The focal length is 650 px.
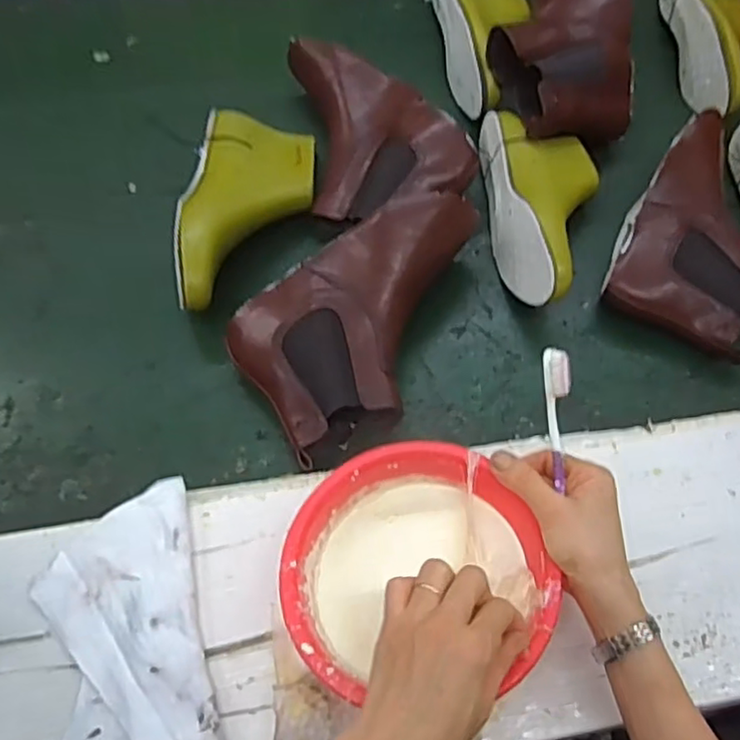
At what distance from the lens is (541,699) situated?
0.454 metres

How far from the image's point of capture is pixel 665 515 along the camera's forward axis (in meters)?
0.516

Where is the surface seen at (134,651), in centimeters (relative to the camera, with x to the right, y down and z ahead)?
(-16.9, 20.9, 48.6)

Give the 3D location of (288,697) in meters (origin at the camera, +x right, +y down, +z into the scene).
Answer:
(-0.057, 0.235, 0.451)

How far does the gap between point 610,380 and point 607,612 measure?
0.923 ft

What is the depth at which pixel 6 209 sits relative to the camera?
0.796 meters

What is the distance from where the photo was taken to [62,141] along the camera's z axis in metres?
0.846

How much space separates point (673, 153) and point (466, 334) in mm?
276

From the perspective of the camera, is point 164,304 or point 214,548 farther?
point 164,304

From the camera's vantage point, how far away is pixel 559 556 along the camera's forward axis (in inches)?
16.80

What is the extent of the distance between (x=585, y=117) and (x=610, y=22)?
12.1 centimetres

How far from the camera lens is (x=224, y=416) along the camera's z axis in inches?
25.19

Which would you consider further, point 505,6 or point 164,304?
point 505,6

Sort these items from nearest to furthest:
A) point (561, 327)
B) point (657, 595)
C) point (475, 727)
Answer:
point (475, 727) < point (657, 595) < point (561, 327)

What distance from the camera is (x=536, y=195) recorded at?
650 millimetres

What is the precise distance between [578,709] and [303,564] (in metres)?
0.235

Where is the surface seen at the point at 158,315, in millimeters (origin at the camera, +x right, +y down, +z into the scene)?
(-200, -46, 701)

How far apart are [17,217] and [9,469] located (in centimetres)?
29.6

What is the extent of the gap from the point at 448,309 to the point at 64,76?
55.6cm

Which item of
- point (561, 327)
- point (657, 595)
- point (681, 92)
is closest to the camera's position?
point (657, 595)

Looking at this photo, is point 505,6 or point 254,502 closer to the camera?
point 254,502

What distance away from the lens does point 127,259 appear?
745mm

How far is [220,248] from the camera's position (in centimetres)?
66.9
